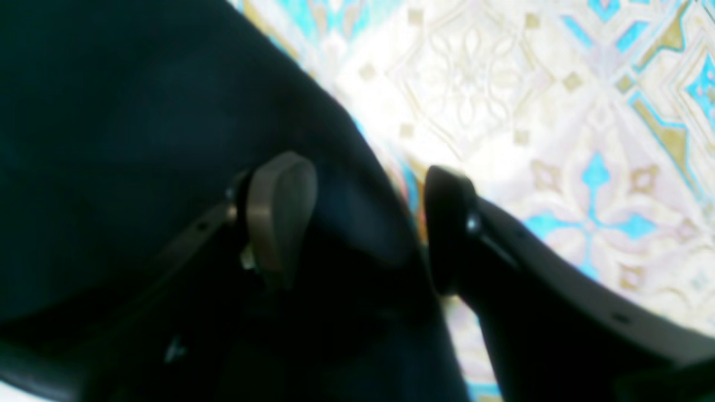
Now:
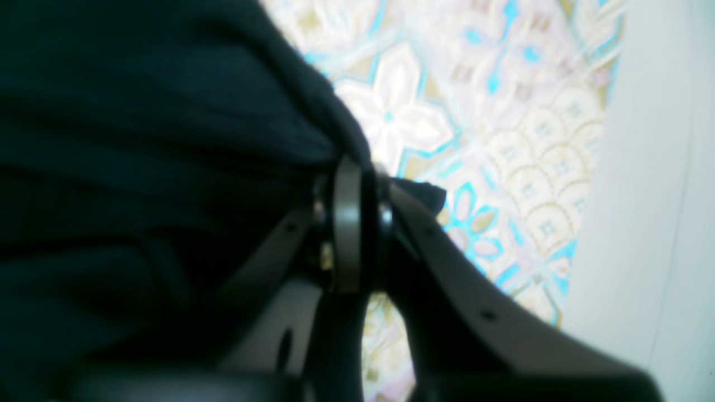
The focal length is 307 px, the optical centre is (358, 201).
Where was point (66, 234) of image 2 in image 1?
out of view
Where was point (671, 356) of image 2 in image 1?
out of view
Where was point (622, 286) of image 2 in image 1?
out of view
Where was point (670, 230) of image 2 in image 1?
out of view
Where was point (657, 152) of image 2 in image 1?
out of view
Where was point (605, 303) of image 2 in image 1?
out of view
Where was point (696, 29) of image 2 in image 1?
out of view
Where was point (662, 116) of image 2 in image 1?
out of view
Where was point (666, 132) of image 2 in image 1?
out of view
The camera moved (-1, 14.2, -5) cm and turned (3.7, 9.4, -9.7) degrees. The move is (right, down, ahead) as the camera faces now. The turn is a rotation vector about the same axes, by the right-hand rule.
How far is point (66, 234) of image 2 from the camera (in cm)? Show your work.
Same point in image 1: out of view, so can't triangulate
Depth ≈ 14.3 cm
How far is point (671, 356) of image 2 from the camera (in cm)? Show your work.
Same point in image 1: out of view, so can't triangulate
Depth ≈ 22.4 cm
